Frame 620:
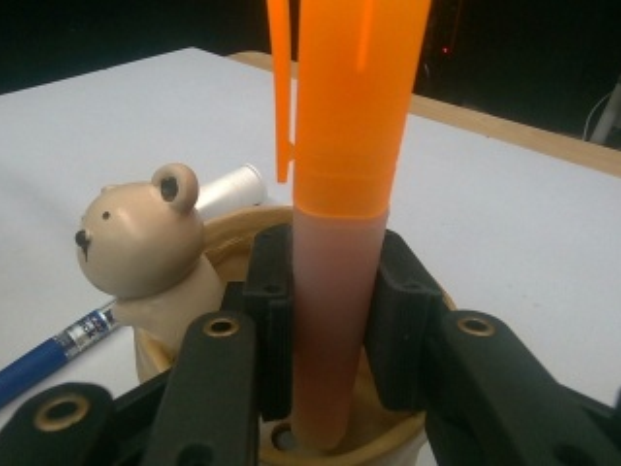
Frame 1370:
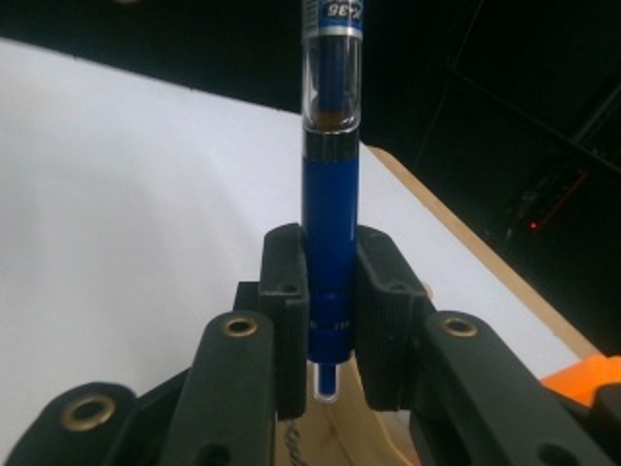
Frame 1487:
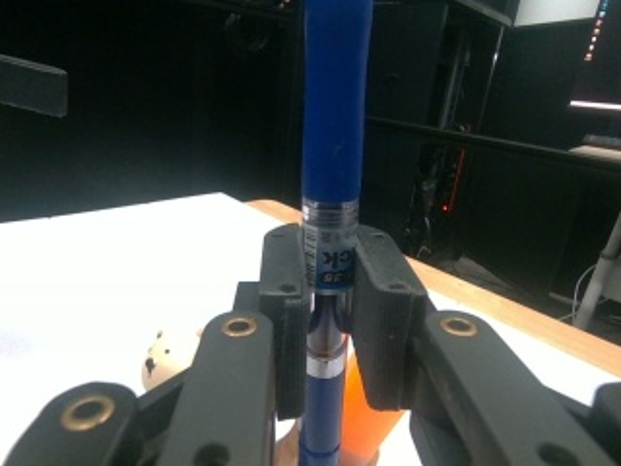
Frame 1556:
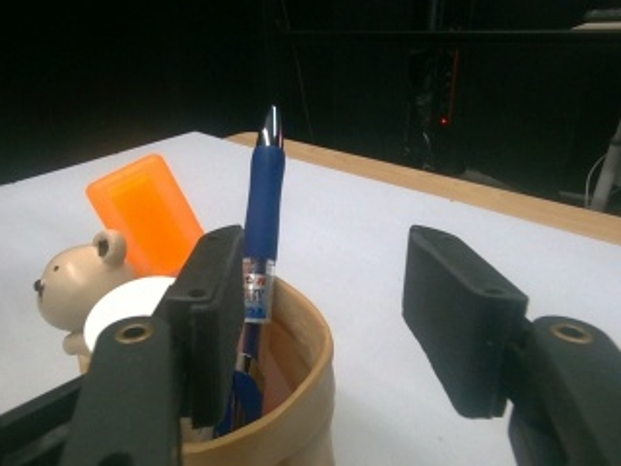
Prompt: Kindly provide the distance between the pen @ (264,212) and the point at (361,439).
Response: About 0.108 m.

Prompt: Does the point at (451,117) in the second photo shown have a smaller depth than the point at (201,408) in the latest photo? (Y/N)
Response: N.

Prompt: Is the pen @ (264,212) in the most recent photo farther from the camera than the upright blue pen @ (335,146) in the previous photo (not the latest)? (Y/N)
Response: Y.

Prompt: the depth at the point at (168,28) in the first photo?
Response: About 1.088 m.

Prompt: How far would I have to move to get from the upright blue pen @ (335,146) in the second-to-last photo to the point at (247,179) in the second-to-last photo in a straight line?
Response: About 1.375 m.

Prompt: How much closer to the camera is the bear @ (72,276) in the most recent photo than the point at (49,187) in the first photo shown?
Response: 0.165 m.

